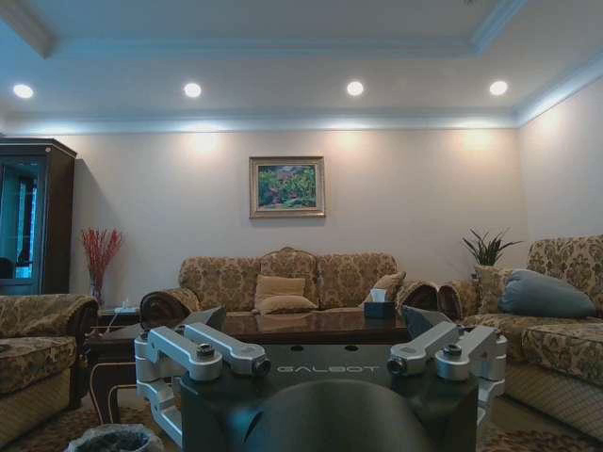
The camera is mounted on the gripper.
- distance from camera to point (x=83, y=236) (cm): 352
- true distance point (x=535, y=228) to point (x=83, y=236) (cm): 460
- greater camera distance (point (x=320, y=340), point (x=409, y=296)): point (x=409, y=296)
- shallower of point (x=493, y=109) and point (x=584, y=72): point (x=584, y=72)
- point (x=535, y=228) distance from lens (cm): 389
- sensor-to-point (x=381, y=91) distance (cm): 375
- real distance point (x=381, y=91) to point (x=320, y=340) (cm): 295
